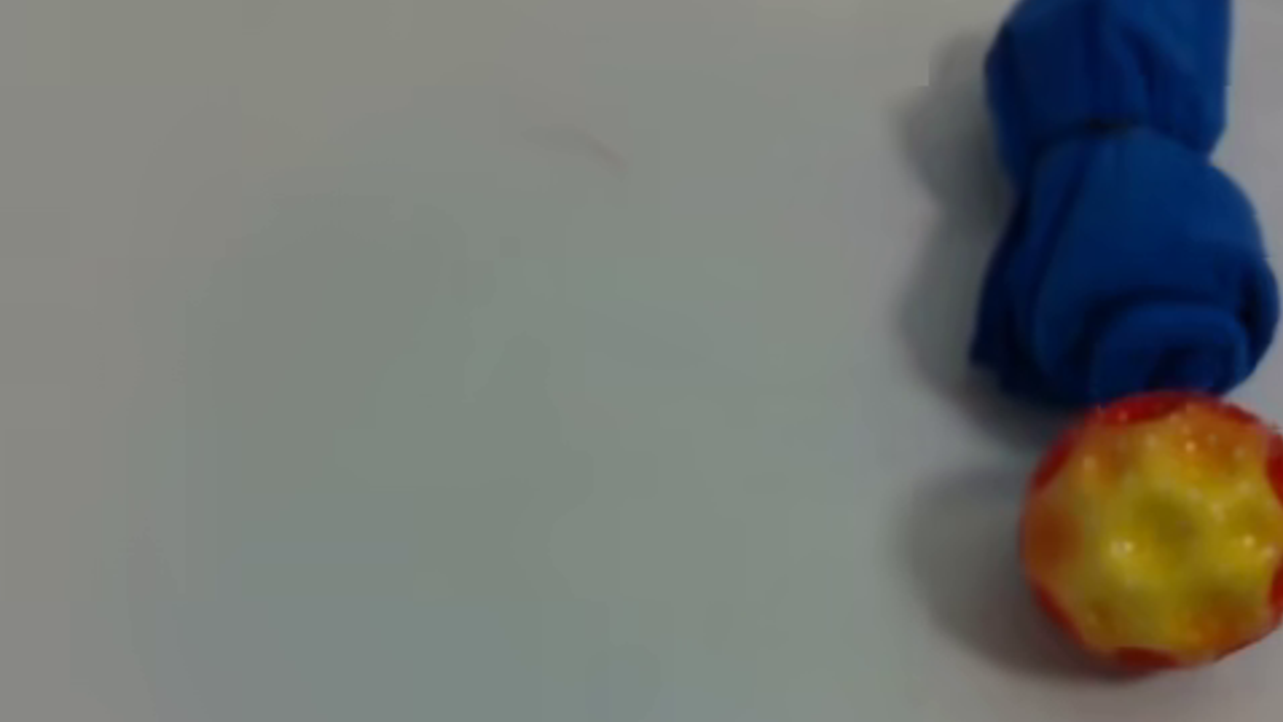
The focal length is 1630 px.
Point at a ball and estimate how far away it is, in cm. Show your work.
Position in the image: (1168, 530)
Endpoints: (1168, 395), (1168, 666)
Span in the image = 666 - 395 = 271 px
Real span ≈ 6.6 cm
Distance from the camera = focal length · real span / span in the image = 1630 · 6.6 / 271 = 39.7 cm
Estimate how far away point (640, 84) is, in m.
0.557
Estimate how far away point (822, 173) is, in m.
0.532
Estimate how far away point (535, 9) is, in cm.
58.0
